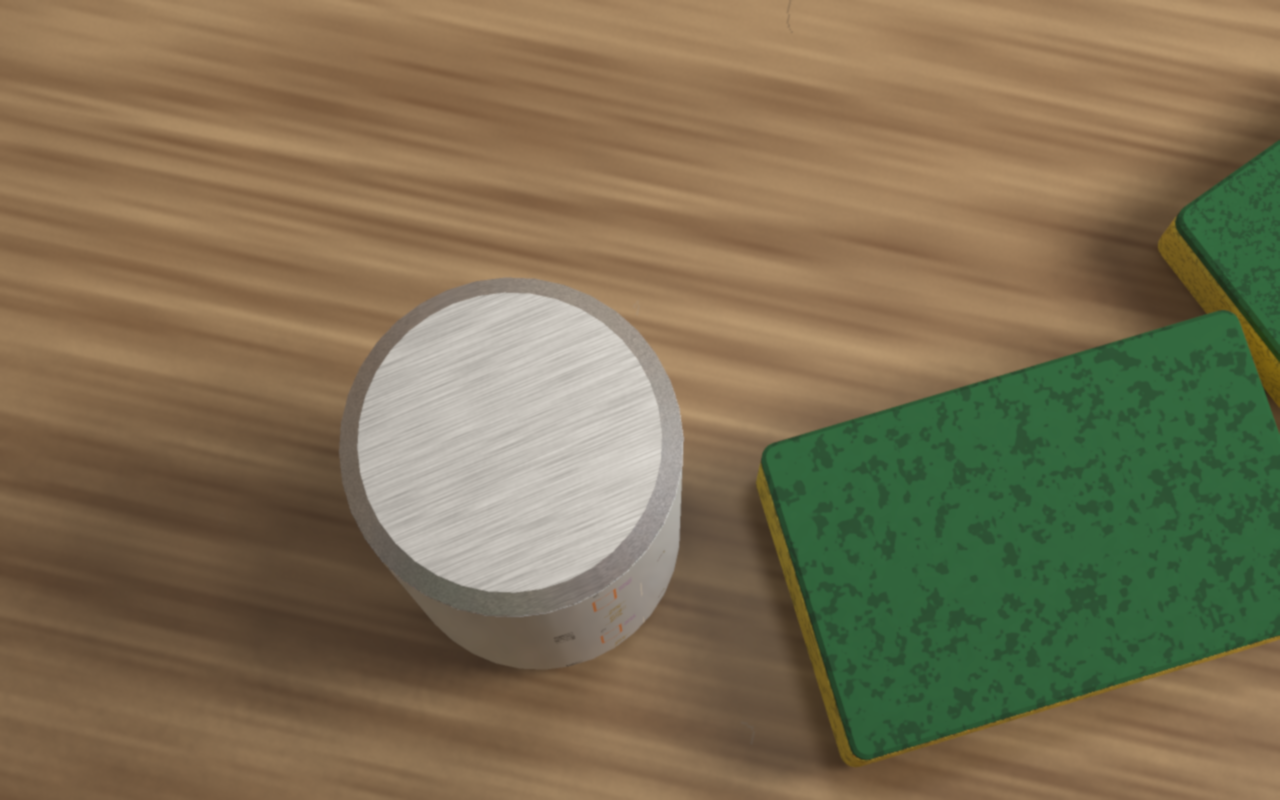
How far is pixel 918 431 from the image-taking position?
1.853 ft

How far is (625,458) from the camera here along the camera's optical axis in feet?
1.569

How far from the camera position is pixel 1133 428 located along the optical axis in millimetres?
565

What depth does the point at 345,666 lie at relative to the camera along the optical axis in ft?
1.946

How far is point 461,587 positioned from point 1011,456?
149 millimetres

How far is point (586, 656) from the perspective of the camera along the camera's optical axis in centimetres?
57.8

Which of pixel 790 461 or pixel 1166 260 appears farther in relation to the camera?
pixel 1166 260

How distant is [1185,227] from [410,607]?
0.202m

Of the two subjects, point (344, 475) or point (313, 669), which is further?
point (313, 669)

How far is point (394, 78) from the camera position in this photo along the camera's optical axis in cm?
62.1

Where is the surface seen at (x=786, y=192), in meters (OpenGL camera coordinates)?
(0.036, 0.051, -0.614)

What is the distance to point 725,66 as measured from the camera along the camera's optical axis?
62.1cm

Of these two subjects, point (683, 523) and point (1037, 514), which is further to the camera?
point (683, 523)

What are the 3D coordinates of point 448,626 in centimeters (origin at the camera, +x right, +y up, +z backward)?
(-4.1, -4.8, -53.8)

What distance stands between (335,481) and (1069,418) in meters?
0.174

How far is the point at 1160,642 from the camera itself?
1.822ft

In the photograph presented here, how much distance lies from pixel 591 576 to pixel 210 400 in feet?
0.539
